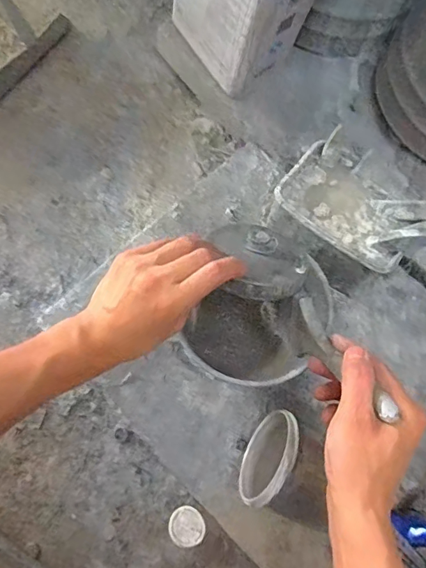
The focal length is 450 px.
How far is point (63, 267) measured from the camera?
0.637 meters

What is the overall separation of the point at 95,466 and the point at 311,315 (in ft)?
1.172

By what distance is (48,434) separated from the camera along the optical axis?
22.77 inches

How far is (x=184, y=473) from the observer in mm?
506

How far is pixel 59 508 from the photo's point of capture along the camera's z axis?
55.0cm

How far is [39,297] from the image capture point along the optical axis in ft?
2.047

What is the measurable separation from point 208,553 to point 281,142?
0.563 m

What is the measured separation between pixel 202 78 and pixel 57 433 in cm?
55.5

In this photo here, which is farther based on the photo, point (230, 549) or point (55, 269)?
point (55, 269)

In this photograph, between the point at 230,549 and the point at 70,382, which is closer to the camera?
the point at 70,382

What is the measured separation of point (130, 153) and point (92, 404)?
0.380 meters

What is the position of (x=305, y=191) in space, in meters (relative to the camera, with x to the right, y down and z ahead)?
(0.106, -0.106, 0.517)

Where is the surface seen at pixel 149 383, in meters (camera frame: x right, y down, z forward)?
(-0.076, 0.118, 0.525)

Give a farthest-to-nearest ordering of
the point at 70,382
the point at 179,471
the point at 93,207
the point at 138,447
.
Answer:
the point at 93,207 > the point at 138,447 > the point at 179,471 > the point at 70,382

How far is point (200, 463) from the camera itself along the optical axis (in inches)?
20.08

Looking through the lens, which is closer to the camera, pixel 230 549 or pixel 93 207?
pixel 230 549

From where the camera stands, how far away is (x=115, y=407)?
0.526 metres

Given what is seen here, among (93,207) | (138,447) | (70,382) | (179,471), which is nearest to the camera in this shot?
(70,382)

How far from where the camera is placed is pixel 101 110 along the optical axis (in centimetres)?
69.2

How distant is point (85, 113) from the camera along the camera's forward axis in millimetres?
689

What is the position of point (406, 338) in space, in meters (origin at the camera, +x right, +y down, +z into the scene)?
(0.244, 0.069, 0.573)

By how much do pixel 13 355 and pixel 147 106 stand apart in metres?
0.517

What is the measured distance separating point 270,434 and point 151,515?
0.623 feet
